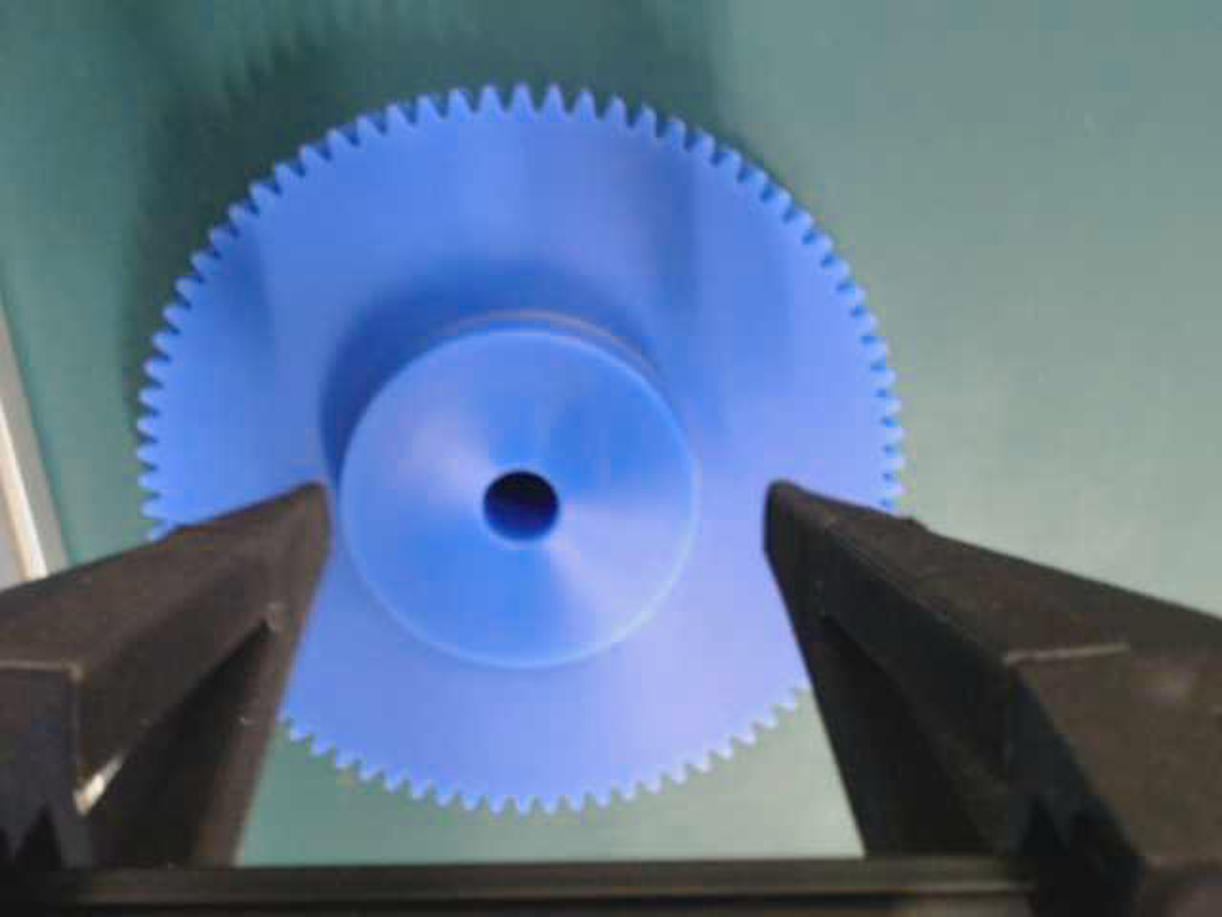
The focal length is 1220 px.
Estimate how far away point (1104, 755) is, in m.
0.089
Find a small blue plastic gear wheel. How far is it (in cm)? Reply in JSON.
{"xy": [514, 447], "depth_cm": 19.2}
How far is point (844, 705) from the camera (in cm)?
13.8
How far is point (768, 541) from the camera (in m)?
0.168
